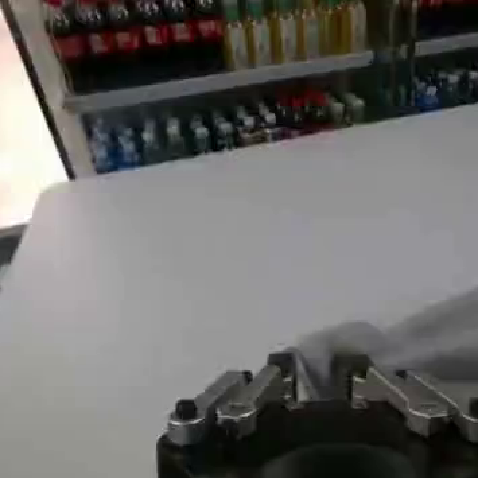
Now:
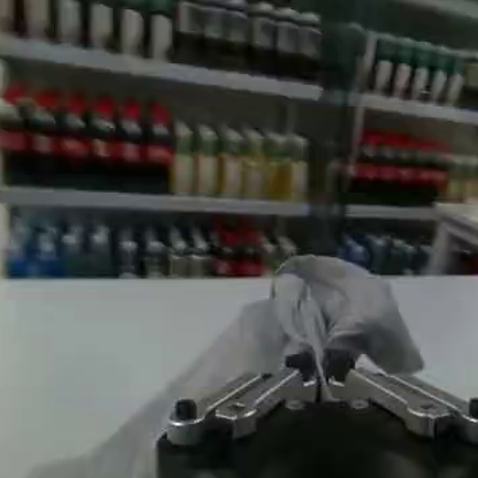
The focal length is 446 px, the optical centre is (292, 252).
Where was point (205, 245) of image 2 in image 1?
[273, 117]
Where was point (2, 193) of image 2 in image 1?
[74, 103]
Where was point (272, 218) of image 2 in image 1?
[335, 76]
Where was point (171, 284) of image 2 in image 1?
[271, 148]
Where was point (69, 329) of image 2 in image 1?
[198, 201]
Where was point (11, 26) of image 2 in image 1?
out of view
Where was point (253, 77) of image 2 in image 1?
out of view
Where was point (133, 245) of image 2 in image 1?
[206, 131]
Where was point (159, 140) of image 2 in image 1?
[207, 13]
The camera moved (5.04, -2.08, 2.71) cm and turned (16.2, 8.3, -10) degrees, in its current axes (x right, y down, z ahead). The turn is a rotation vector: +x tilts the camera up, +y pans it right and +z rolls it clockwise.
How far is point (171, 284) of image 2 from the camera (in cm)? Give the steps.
In image 1: (271, 148)
Lens distortion: small
Corrected for the turn = (271, 148) rotated by (-16.2, -8.3, 10) degrees = (214, 267)
Disparity in x = 214 - 171 = 43 px
Pixels from centre = 214 - 292 = -78 px
Depth = (focal length · move right - pixels from centre · move ahead) / disparity = (446 · 5.04 - (-78) · 2.71) / 43 = (2247.84 - (-211.38)) / 43 = 2459.22 / 43 = 57.2 cm
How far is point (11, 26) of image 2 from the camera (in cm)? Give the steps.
In image 1: out of view, so can't triangulate
Depth by eye ≈ 106.0 cm
